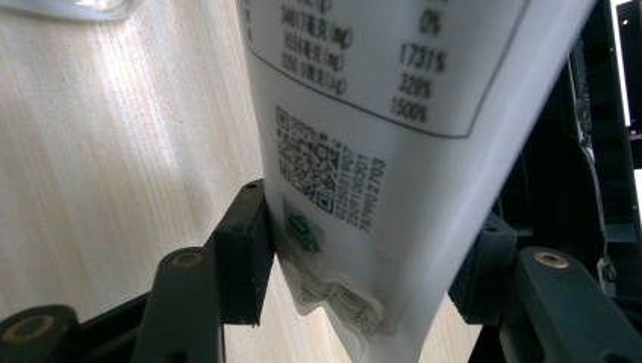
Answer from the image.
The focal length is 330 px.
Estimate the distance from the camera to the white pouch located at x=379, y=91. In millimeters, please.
Around 46 millimeters.
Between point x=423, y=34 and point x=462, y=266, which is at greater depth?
Probably point x=462, y=266.
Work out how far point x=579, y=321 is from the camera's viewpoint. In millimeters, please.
Somewhere near 52 millimeters.
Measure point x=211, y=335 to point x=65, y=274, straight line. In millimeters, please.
Roughly 107 millimeters.
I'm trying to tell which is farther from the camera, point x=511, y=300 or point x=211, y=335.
The farther one is point x=511, y=300.
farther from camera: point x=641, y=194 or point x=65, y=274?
Point x=641, y=194 sits farther back.
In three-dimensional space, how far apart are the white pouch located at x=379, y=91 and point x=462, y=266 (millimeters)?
They're about 54 millimeters apart.
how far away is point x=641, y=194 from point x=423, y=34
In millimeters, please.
Straight line: 656 millimeters.
